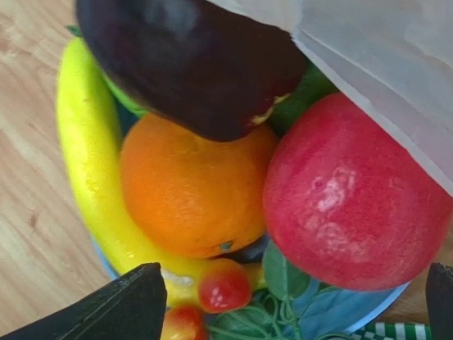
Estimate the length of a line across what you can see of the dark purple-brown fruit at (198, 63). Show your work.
Actual span: about 7.3 cm
Endpoints: (75, 8), (274, 97)
Span in the image = sqrt((274 - 75)^2 + (97 - 8)^2) = 218 px
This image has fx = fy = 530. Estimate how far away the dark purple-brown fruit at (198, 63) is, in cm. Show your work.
Depth = focal length * actual span / span in the image = 530 * 7.3 / 218 = 17.7 cm
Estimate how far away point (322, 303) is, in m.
0.247
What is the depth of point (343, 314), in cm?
24.7
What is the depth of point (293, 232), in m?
0.198
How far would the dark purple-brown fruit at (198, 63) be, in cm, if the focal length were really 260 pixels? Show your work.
Depth = focal length * actual span / span in the image = 260 * 7.3 / 218 = 8.7 cm
